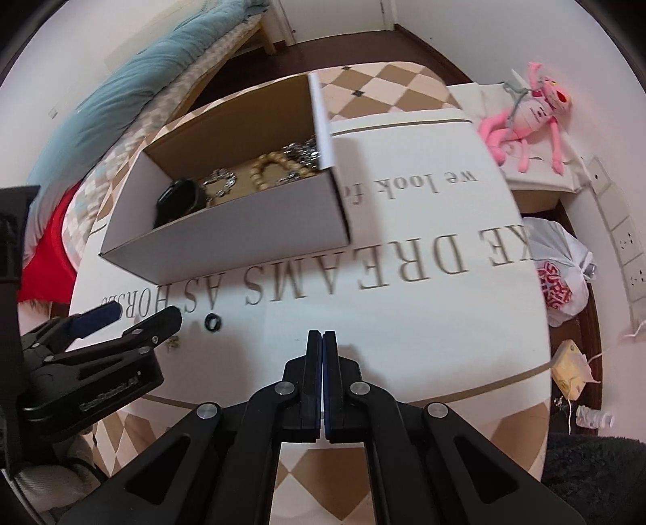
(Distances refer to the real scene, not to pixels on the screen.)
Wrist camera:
distance between point column 520, row 177 and point column 509, row 304: 49.0 centimetres
lens-to-point column 347, row 238 distance: 15.7 centimetres
point column 363, row 439 z-depth: 6.6 centimetres
point column 451, row 90 or point column 509, row 304 in front: Point column 509, row 304
direct distance point column 363, row 439–point column 451, row 90: 86.4 centimetres
point column 347, row 238 → point column 508, row 218 length: 12.5 centimetres
